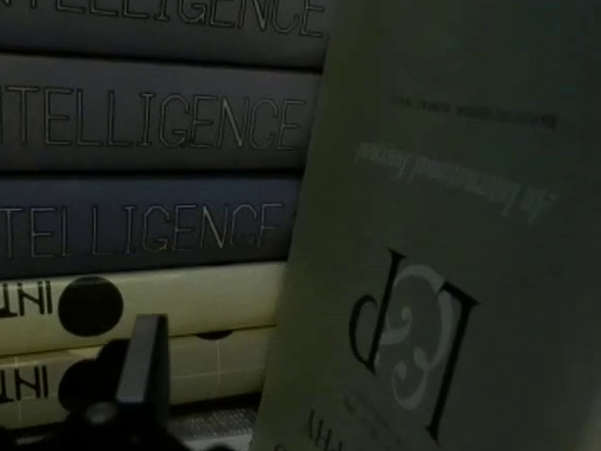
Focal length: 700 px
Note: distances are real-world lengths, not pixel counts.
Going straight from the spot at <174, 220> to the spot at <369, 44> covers 3.6 inches.
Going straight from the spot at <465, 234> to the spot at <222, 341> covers 4.7 inches.
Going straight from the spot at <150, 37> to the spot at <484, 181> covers 4.7 inches.
